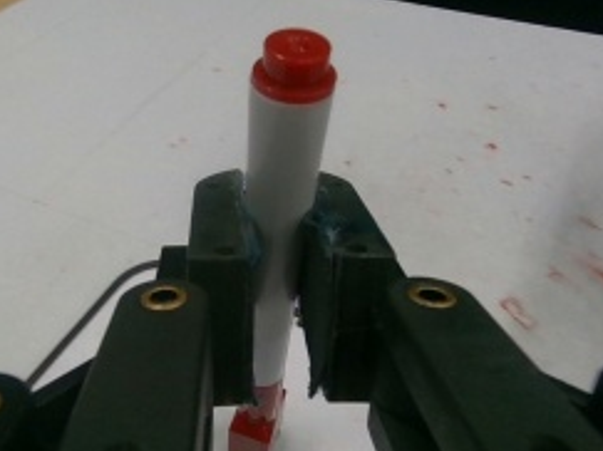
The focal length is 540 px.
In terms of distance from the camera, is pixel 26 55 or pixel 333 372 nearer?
pixel 333 372

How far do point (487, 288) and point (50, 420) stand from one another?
17.4cm

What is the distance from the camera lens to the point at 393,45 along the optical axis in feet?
1.131

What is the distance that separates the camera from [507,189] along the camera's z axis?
251mm

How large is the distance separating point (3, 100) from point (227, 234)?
0.798 ft

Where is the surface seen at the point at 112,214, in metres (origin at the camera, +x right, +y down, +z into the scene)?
(-0.079, -0.005, 0.217)

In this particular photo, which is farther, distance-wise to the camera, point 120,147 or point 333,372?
point 120,147

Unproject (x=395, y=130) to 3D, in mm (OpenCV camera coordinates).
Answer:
(46, -47, 278)

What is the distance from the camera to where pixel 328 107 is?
8.7 centimetres

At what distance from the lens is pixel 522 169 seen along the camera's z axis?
0.262 m

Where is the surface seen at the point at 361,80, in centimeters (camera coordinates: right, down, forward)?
(3.2, -8.1, 31.1)

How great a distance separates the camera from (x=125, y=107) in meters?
0.275

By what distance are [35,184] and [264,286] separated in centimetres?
16.8

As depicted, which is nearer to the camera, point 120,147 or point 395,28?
point 120,147

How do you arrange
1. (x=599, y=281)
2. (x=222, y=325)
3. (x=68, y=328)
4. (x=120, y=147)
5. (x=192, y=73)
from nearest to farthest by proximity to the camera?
(x=222, y=325) < (x=68, y=328) < (x=599, y=281) < (x=120, y=147) < (x=192, y=73)

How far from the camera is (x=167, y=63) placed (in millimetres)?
310

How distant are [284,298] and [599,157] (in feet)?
0.749

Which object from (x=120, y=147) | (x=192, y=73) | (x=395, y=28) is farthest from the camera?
(x=395, y=28)

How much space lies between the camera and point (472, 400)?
0.060 metres

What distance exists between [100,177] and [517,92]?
0.746 ft

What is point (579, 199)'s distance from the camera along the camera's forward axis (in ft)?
0.820

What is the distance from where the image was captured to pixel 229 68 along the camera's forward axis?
0.312 m
